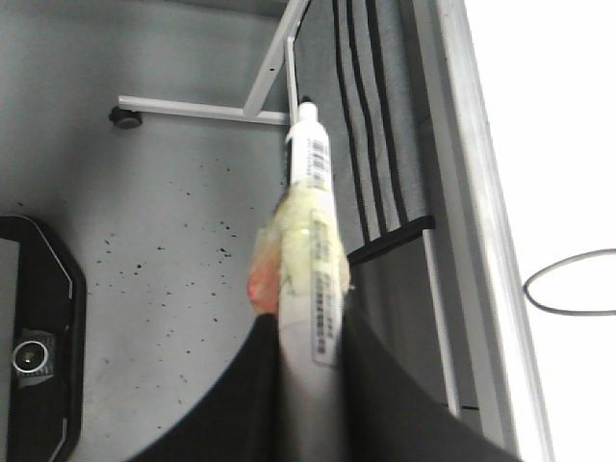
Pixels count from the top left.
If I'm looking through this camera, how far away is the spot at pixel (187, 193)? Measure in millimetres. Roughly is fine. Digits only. 1086
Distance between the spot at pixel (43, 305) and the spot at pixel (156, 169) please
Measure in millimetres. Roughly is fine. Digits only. 382
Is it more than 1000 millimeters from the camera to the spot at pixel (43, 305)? No.
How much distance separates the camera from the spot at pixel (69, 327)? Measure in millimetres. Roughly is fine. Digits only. 857
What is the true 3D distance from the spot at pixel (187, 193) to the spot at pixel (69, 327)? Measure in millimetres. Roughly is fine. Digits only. 374
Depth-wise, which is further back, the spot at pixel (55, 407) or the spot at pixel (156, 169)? spot at pixel (156, 169)
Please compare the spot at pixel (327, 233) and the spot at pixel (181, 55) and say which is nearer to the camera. spot at pixel (327, 233)
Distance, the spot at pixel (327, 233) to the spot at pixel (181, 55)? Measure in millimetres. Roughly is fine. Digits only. 1180
